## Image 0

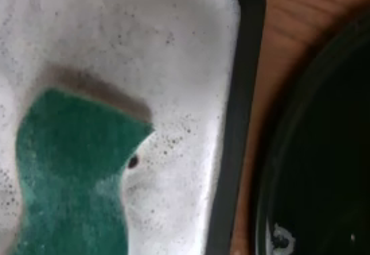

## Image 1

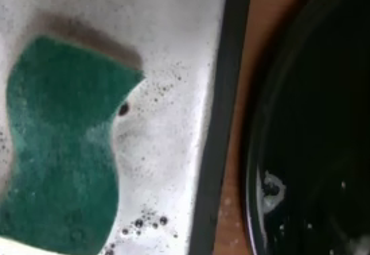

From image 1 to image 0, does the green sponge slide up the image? no
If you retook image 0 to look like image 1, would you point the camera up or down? down
